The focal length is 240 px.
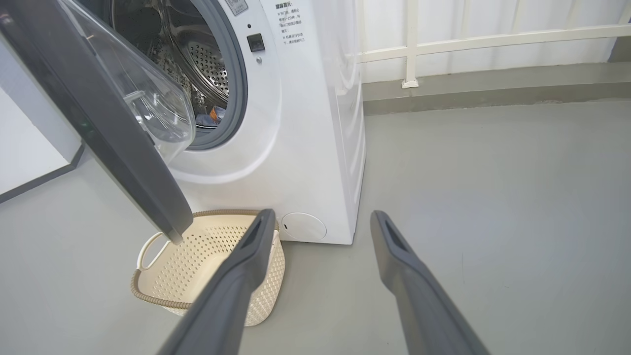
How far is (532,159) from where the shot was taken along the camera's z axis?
632mm

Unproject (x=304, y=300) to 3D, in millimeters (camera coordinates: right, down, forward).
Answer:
(-19, 237, 465)

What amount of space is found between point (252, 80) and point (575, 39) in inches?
44.00

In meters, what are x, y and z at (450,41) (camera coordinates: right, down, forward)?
(0.511, -0.512, 0.891)

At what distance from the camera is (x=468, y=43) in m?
0.87

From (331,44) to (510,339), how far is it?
1.655 feet

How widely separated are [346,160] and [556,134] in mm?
705

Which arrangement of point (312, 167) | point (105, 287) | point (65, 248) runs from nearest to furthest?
point (312, 167)
point (105, 287)
point (65, 248)

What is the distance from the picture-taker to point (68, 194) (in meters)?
1.09

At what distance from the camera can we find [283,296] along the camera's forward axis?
0.48m

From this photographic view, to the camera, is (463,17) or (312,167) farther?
(463,17)

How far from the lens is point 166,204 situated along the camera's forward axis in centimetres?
22.3

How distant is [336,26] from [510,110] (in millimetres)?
804

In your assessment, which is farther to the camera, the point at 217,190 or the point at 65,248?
the point at 65,248

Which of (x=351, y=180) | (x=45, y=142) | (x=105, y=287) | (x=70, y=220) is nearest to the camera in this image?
(x=351, y=180)

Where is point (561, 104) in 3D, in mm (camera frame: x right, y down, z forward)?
(848, -252, 796)

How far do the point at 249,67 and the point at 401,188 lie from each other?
485 mm

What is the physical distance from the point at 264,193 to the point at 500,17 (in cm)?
101.2

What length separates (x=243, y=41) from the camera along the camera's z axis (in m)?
0.33

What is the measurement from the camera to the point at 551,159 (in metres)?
0.62

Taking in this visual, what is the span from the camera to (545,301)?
1.221 feet

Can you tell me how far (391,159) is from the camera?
76.2cm
